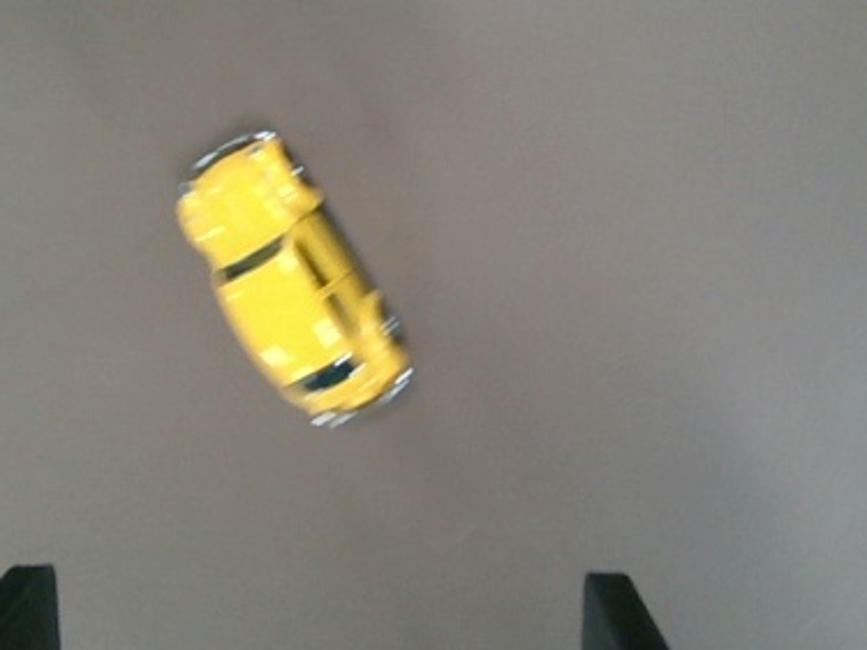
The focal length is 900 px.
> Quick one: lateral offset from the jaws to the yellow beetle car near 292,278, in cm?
2.0 cm left
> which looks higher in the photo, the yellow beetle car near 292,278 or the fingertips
the yellow beetle car near 292,278
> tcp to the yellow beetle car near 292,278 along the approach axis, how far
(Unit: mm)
~148 mm
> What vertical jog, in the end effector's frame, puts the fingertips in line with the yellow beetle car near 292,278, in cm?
3.8 cm up
